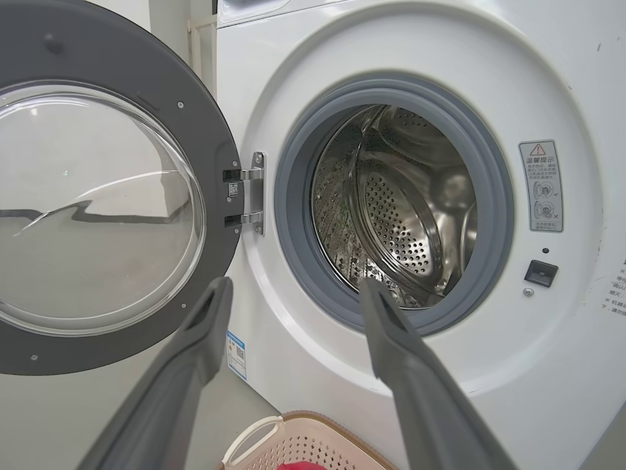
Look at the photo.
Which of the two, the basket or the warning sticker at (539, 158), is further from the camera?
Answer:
the basket
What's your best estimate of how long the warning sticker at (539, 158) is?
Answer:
approx. 8.4 cm
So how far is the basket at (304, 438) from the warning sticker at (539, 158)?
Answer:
approx. 50.5 cm
